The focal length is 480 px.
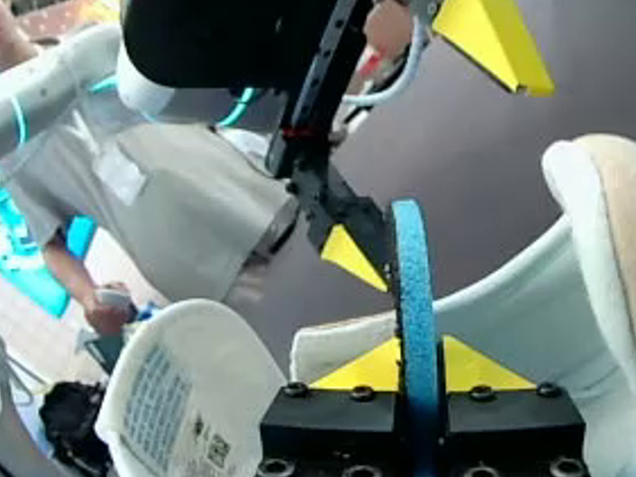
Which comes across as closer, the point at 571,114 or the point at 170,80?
the point at 170,80

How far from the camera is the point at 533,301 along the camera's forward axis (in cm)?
12.3

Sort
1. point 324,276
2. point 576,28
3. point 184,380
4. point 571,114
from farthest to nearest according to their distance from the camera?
1. point 324,276
2. point 576,28
3. point 571,114
4. point 184,380

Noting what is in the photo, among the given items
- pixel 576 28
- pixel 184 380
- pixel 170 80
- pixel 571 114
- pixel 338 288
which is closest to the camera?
pixel 184 380

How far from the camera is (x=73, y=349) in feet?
7.497

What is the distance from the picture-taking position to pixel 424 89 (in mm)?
623

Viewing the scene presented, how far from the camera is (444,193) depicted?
1.297ft

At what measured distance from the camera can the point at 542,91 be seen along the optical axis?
11.6cm

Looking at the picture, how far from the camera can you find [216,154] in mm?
1026

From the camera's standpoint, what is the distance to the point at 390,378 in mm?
94

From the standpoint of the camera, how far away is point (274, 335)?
59.0 centimetres

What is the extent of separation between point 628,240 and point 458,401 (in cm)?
4.3

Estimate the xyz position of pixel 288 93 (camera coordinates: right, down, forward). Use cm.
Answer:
(-1.6, -6.9, 22.5)

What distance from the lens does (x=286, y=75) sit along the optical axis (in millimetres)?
210

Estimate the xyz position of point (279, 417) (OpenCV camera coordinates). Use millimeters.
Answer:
(-8, 32, 81)

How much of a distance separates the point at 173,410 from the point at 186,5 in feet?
0.473

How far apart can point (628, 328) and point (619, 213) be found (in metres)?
0.019

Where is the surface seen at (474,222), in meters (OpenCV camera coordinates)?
(0.110, -0.010, 0.326)

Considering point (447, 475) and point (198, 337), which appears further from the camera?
point (198, 337)

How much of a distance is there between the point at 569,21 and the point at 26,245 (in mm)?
1969

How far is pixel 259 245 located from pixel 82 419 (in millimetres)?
1648

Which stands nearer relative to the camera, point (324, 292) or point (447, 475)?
point (447, 475)

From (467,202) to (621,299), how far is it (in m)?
0.295
